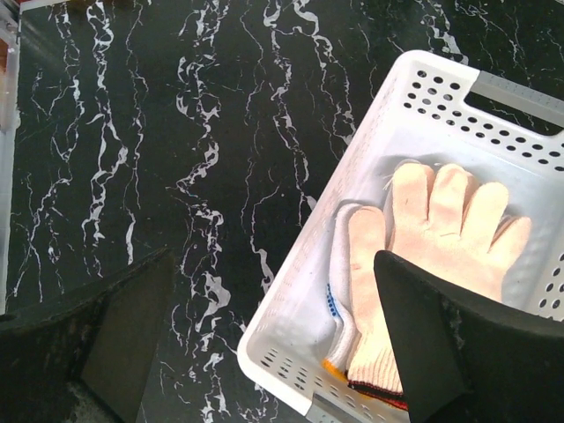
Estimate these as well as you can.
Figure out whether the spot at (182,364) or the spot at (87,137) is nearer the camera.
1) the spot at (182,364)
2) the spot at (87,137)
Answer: 1) the spot at (182,364)
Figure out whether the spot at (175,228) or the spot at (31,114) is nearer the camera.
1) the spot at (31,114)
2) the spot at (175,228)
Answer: 2) the spot at (175,228)
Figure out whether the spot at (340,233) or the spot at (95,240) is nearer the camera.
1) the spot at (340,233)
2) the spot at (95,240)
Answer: 1) the spot at (340,233)
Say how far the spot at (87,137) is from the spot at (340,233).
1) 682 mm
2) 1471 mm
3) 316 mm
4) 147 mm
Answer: 3) 316 mm
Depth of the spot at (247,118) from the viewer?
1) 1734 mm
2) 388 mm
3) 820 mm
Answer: 2) 388 mm
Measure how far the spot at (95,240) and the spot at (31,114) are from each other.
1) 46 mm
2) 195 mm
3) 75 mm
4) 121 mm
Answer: 2) 195 mm
